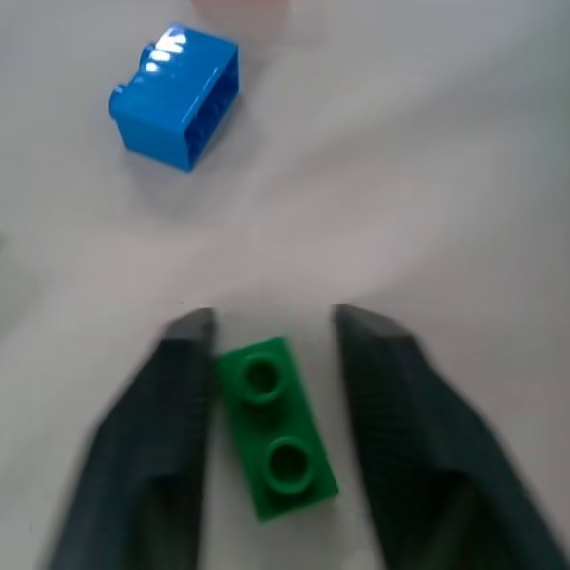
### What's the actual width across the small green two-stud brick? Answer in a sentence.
The small green two-stud brick is approximately 0.6 in in width.

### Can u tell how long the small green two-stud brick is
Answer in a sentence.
In the real world, the longest dimension of the small green two-stud brick is about 1.3 in.

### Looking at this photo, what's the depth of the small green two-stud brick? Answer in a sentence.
From the viewpoint of this photo, the small green two-stud brick is 3.6 in away.

